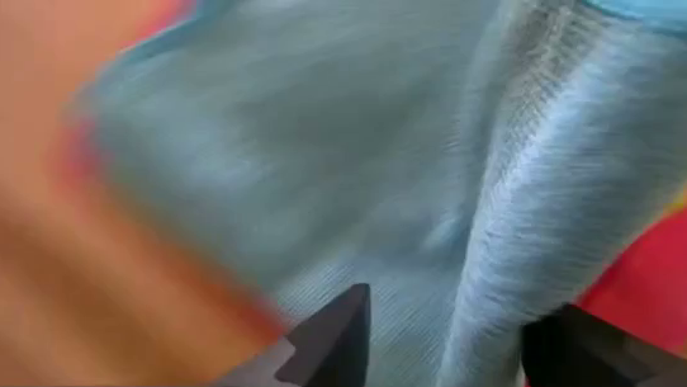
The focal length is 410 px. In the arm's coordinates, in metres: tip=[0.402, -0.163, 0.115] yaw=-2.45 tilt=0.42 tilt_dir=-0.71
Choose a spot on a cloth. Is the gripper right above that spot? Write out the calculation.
Cloth: at (434, 150)
Spot straight below the gripper: (439, 275)
Offset right in the picture ≈ -0.003 m
Offset up in the picture ≈ 0.065 m
Picture right, in the arm's axes = (cos(yaw), sin(yaw)) = (cos(-2.45), sin(-2.45)) = (-0.770, -0.638)
Picture up, in the arm's axes = (-sin(yaw), cos(yaw)) = (0.638, -0.770)
Move = offset right × picture right + offset up × picture up = -0.003 × (-0.770, -0.638) + 0.065 × (0.638, -0.770) = (0.044, -0.048) m
Goal = tip + move = (0.402, -0.163) + (0.044, -0.048) = (0.446, -0.211) m
Length of the move = √(0.044² + (-0.048)²) = 0.065 m
Lined up (within 0.02 m)? 0.065 ≥ 0.02, so no
